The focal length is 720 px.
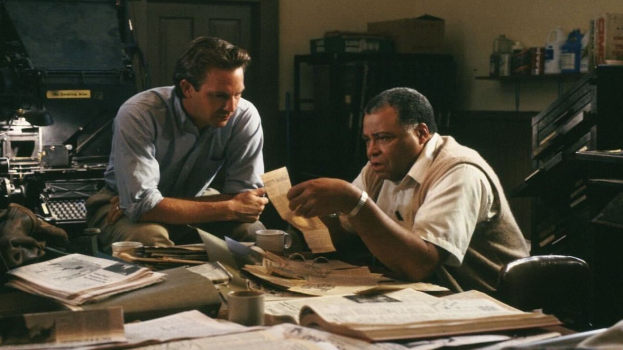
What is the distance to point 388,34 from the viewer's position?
6129mm

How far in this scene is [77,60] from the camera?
411cm

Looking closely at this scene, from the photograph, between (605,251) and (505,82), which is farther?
(505,82)

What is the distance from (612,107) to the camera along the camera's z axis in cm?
355

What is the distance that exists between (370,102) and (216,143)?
0.91 metres

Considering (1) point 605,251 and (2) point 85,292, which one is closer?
(2) point 85,292

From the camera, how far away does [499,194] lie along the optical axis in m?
2.15

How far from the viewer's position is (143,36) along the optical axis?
600 centimetres

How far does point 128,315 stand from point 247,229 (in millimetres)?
1564

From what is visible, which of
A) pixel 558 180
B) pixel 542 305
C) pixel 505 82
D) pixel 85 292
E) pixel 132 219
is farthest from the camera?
pixel 505 82

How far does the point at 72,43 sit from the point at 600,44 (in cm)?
295

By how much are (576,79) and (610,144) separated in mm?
1485

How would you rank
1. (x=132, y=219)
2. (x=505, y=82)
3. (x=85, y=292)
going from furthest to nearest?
(x=505, y=82)
(x=132, y=219)
(x=85, y=292)

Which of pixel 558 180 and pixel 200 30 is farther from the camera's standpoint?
pixel 200 30

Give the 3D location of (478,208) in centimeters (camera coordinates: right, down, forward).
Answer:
(49, 10, 211)

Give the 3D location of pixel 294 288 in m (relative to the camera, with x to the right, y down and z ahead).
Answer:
(-0.04, 0.27, 1.70)

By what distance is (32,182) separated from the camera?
380 cm

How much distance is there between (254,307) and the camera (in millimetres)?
1357

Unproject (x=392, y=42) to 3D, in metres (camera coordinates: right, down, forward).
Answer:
(0.68, -1.12, 6.06)

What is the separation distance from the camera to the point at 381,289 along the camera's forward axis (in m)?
1.47

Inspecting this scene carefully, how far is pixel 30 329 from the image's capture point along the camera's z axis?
1.19 m

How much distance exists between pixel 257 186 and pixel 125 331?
187cm

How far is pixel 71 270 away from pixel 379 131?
1.10m
